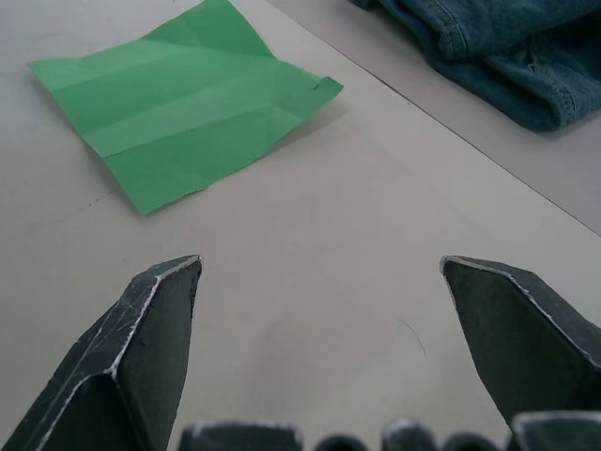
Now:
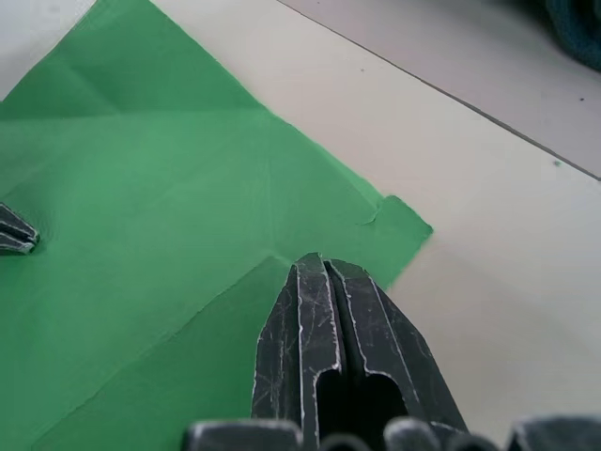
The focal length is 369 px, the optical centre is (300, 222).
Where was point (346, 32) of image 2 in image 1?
[315, 31]
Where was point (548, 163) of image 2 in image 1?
[405, 103]
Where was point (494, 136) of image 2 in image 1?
[380, 88]
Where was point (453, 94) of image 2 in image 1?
[365, 68]
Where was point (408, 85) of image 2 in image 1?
[342, 60]
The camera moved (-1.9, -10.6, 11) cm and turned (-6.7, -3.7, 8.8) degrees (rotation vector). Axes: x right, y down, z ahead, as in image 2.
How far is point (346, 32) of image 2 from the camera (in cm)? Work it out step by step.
In image 1: (315, 31)
Lens distortion: small
With the camera's turn undone = (315, 31) rotated by (6.7, 3.7, -8.8) degrees = (306, -30)
Shift in y = -30 − 32 = -62 px
Pixels from centre = -30 − 222 = -252 px
Depth = (focal length × move down − pixels from centre × move ahead) ÷ shift = (369 × (-10.6) − (-252) × 11) ÷ (-62) = (-3911.4 − (-2772)) ÷ (-62) = -1139.4 ÷ (-62) = 18.4 cm
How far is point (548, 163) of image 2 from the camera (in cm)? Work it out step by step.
In image 1: (405, 103)
Lens distortion: small
With the camera's turn undone = (405, 103) rotated by (6.7, 3.7, -8.8) degrees = (413, 32)
Shift in x = 413 − 548 = -135 px
Pixels from centre = 413 − 300 = 113 px
Depth = (focal length × move right − pixels from centre × move ahead) ÷ shift = (369 × (-1.9) − 113 × 11) ÷ (-135) = (-701.1 − 1243) ÷ (-135) = -1944.1 ÷ (-135) = 14.4 cm
